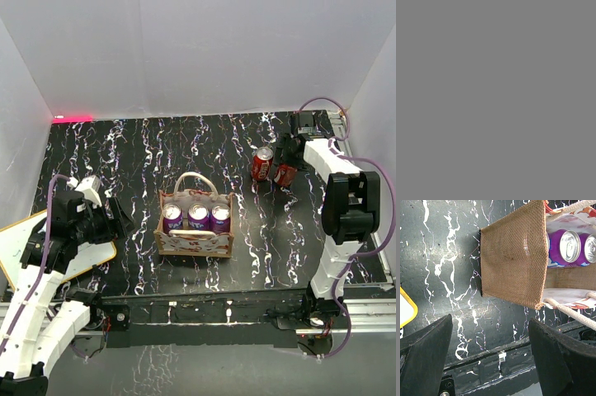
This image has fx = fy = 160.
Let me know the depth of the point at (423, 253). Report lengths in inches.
It's roughly 10.5 in from the lens.

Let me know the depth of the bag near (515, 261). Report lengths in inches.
It's roughly 9.4 in from the lens.

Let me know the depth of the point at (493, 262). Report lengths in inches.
It's roughly 11.3 in from the lens.

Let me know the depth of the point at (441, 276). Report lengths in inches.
It's roughly 11.3 in from the lens.

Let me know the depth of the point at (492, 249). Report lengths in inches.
It's roughly 11.2 in from the lens.

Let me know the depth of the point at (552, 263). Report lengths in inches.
It's roughly 11.6 in from the lens.

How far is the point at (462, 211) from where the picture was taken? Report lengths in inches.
The camera is 11.5 in from the point at (462, 211).

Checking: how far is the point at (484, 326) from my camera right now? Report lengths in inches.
13.5 in, roughly.

